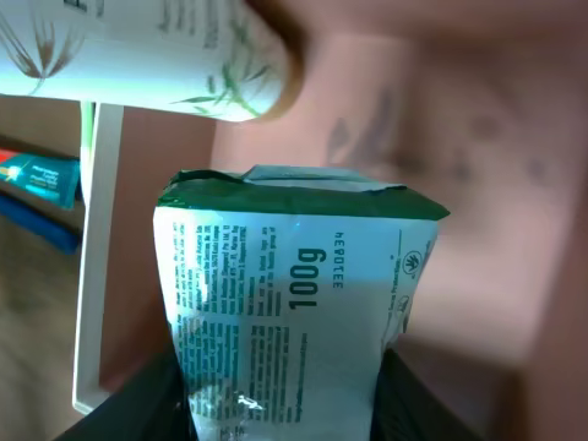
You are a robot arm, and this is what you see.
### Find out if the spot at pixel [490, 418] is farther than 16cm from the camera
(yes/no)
Yes.

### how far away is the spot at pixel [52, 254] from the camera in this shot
28.8cm.

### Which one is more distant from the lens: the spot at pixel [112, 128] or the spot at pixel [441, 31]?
The spot at pixel [441, 31].

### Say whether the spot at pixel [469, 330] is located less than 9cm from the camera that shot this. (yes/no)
No.

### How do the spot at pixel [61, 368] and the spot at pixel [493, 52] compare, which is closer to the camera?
The spot at pixel [493, 52].

